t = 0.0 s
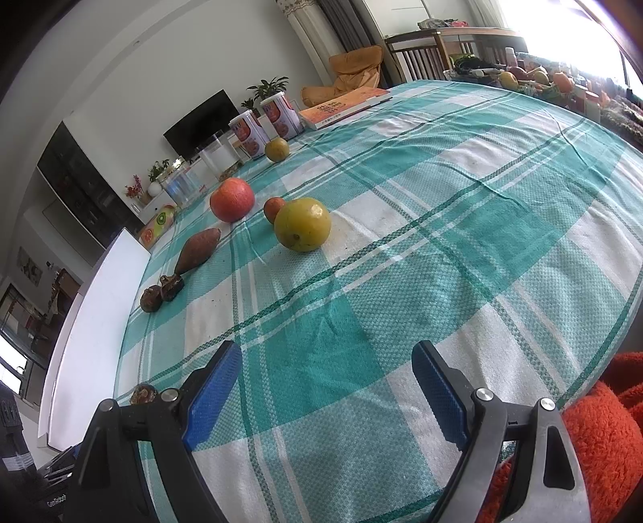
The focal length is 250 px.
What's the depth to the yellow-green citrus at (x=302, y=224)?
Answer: That's 204 mm.
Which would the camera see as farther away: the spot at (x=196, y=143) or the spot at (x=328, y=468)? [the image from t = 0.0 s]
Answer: the spot at (x=196, y=143)
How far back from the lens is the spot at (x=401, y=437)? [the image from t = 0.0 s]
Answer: I'd say 105 mm.
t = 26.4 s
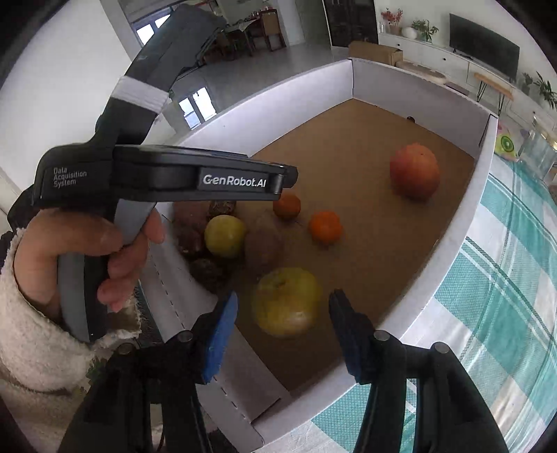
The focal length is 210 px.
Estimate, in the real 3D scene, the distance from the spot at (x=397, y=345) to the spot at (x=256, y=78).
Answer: About 2837 mm.
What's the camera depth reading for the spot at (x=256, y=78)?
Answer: Looks like 2052 mm.
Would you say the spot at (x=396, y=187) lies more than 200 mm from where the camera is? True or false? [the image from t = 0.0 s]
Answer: True.
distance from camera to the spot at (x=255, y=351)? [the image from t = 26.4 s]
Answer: Around 180 mm.
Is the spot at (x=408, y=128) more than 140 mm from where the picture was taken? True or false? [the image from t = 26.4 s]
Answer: True.
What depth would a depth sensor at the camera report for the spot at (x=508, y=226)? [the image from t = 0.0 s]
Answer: That's 150 mm.
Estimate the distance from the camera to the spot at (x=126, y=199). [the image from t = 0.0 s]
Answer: Somewhere near 2261 mm.
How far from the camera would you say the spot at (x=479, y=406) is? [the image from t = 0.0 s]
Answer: Close to 61 mm.
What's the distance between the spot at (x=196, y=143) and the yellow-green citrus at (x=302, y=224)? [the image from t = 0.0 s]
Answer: About 2955 mm apart.
